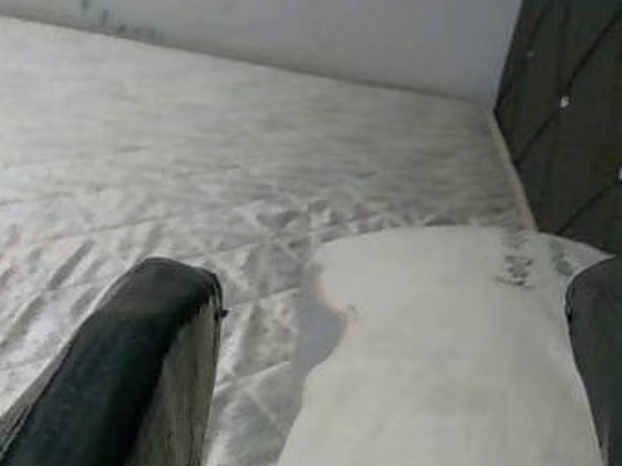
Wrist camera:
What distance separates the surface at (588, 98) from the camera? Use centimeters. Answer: about 92.9 cm
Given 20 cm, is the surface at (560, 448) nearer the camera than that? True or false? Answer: false
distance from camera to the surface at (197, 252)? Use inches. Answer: about 34.3 in
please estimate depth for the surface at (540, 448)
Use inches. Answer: about 17.2 in
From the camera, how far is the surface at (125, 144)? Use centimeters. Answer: about 108.5 cm
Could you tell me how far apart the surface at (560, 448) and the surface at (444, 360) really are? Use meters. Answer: about 0.101 m
